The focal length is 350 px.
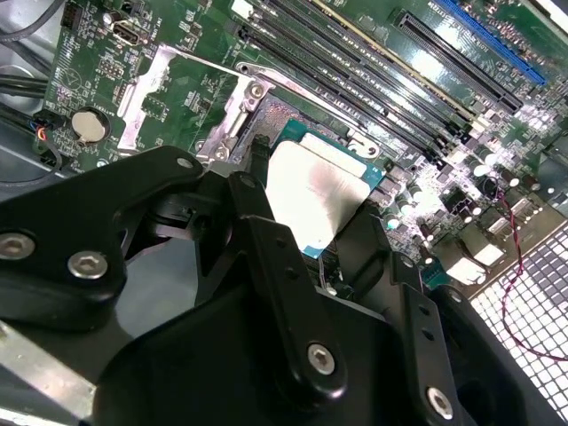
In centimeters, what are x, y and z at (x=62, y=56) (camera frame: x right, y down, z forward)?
(-12.6, -8.9, 20.0)

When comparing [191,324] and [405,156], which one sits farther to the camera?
[405,156]

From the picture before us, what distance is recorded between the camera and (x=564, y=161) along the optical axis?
21.4 cm

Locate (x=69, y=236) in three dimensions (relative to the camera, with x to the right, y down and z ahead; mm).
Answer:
(-39, 5, 64)

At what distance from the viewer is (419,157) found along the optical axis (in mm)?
229

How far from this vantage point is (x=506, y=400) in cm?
8.1

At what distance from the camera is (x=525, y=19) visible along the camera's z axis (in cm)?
13.5

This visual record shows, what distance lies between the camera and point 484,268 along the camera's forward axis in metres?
0.242

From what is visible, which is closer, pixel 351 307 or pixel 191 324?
pixel 191 324

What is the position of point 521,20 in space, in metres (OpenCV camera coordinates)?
(0.096, -0.076, 0.140)

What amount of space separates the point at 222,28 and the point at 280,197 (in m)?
0.110

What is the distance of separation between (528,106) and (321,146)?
15.8 cm

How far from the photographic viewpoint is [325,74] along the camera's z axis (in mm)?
201

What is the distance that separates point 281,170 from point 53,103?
168mm

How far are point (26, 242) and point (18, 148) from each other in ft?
0.715

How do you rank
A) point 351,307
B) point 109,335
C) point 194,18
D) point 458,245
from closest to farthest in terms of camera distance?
point 109,335, point 351,307, point 194,18, point 458,245

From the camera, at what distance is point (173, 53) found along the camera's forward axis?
0.515ft

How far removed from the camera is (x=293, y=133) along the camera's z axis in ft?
0.440

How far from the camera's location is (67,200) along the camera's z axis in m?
0.072

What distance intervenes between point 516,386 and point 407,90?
0.549 feet

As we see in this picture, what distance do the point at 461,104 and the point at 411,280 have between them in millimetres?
148

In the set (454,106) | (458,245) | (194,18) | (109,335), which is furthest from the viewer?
(458,245)
